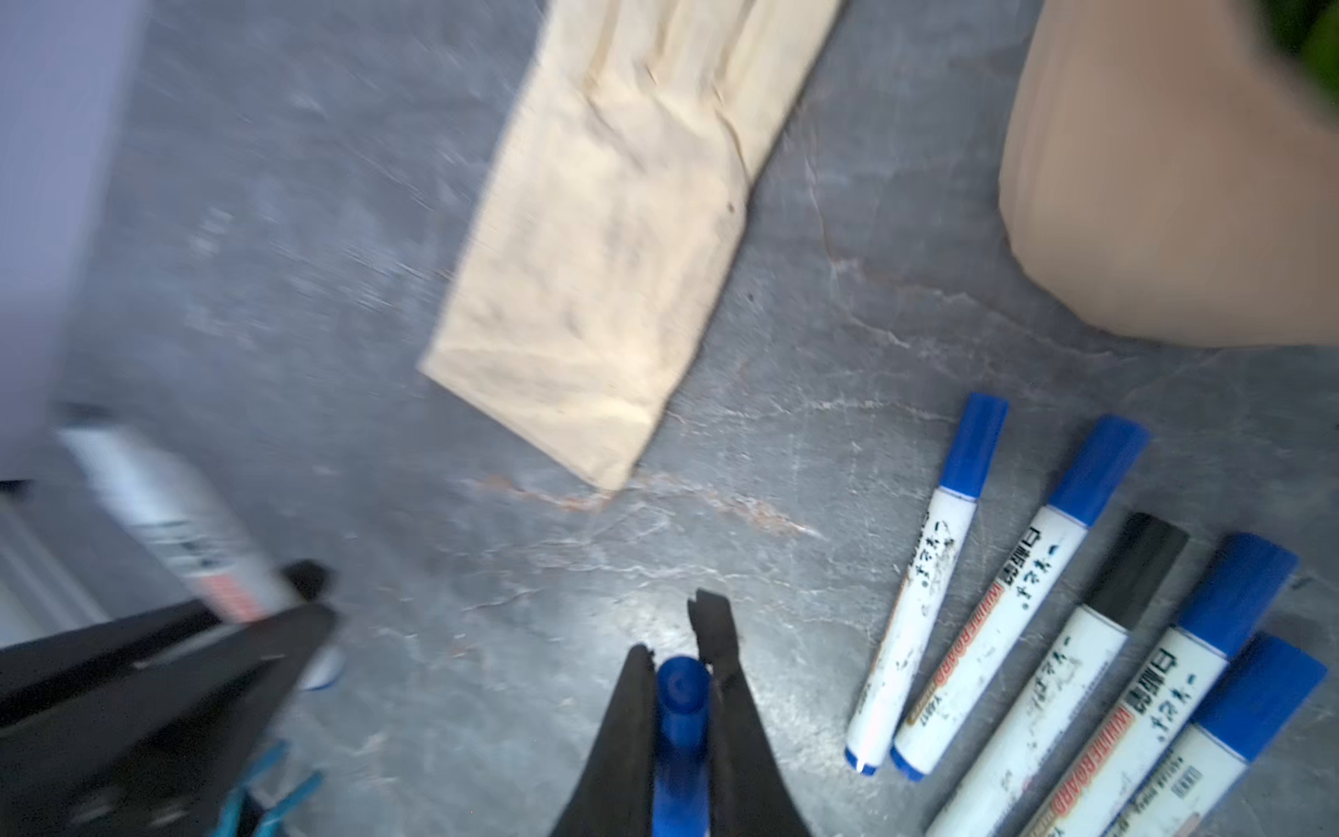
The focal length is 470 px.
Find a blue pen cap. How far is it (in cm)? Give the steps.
Pixel: (983, 416)
Edge pixels: (958, 493), (990, 396)
Size in pixels = √((990 − 958)² + (493 − 396)²) = 102 px
Real size ≈ 3.4 cm
Distance = focal length × real size / size in pixels = 470 × 3.4 / 102 = 15.7 cm
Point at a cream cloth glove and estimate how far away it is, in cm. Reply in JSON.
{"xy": [662, 85], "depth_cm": 20.8}
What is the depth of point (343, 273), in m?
0.28
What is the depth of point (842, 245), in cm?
19.1
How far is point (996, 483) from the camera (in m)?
0.17
